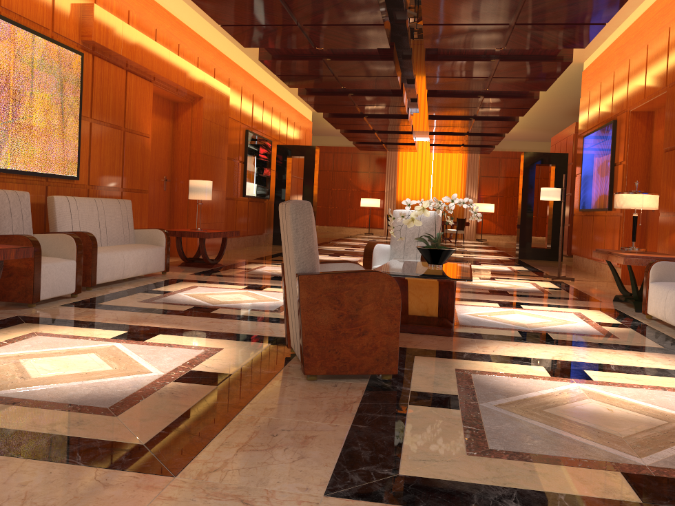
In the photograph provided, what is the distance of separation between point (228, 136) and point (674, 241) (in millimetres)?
8067

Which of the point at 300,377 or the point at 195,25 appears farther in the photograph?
the point at 195,25

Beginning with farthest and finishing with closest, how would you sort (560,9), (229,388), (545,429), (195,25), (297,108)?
1. (297,108)
2. (195,25)
3. (560,9)
4. (229,388)
5. (545,429)

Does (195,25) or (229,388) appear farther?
(195,25)

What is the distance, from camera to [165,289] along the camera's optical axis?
6.47 m

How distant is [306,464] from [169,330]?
2461 mm

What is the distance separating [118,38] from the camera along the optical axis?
7400 millimetres

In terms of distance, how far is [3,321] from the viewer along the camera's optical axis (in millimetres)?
4445

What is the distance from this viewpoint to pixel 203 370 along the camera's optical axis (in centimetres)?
339

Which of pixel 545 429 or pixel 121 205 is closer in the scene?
pixel 545 429

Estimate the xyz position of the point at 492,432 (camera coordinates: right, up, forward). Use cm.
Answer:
(66, -76, 265)

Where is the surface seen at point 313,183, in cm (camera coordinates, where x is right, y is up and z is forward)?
(-60, 171, 1493)

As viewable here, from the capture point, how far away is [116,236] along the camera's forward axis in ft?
23.7

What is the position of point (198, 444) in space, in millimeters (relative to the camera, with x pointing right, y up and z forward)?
(-529, -728, 2355)

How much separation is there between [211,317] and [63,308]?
4.17 feet

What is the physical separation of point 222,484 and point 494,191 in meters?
24.7

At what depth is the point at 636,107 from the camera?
891 cm

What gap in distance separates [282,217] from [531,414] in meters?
1.70

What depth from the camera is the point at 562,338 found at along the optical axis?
4.84 m

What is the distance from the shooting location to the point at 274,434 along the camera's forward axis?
2.50m

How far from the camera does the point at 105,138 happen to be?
7554mm

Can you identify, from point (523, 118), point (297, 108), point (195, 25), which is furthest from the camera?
point (523, 118)

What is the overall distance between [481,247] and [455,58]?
10602mm
